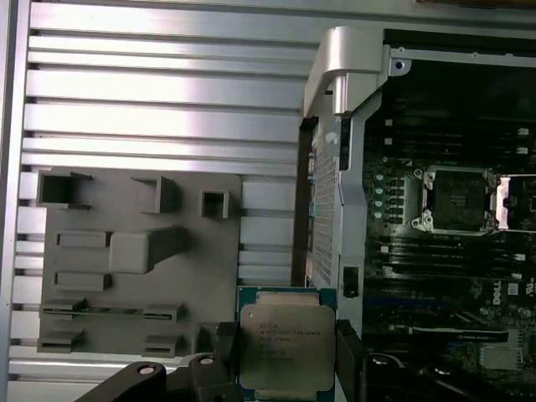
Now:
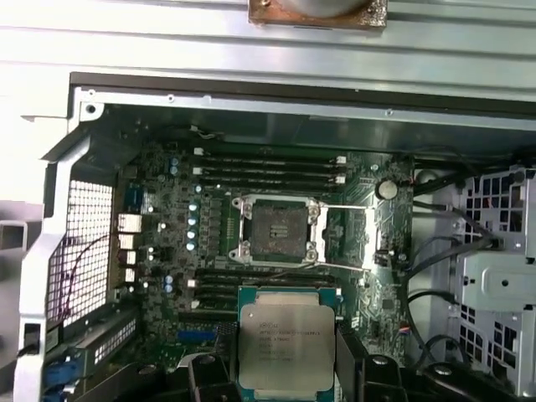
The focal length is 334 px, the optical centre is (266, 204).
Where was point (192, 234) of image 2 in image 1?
[380, 203]
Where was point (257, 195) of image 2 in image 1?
[437, 166]
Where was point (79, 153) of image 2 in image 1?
[373, 110]
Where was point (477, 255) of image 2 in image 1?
out of view
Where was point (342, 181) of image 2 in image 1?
[525, 152]
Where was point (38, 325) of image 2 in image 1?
[357, 268]
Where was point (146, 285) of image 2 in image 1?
hidden
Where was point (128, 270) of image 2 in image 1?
hidden
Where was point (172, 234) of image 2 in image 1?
hidden
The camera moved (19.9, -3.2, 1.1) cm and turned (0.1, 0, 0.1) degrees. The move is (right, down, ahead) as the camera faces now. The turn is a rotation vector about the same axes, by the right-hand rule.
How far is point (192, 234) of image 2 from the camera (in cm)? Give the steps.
Same point in image 1: (380, 203)
Lens distortion: small
With the camera's turn undone = (380, 203) rotated by (-0.1, 0, -0.1) degrees = (380, 203)
Parallax in x = 380 − 192 = 188 px
Pixels from centre = 380 − 266 = 114 px
Depth = (focal length × move right − pixels from centre × move ahead) / parallax = (334 × 19.9 − 114 × 1.1) / 188 = (6646.6 − 125.4) / 188 = 6521.2 / 188 = 34.7 cm
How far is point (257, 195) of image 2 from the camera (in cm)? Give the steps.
Same point in image 1: (437, 166)
Lens distortion: small
With the camera's turn undone = (437, 166) rotated by (-0.1, 0, -0.1) degrees = (437, 166)
Parallax in x = 437 − 257 = 180 px
Pixels from centre = 437 − 266 = 171 px
Depth = (focal length × move right − pixels from centre × move ahead) / parallax = (334 × 19.9 − 171 × 1.1) / 180 = (6646.6 − 188.1) / 180 = 6458.5 / 180 = 35.9 cm
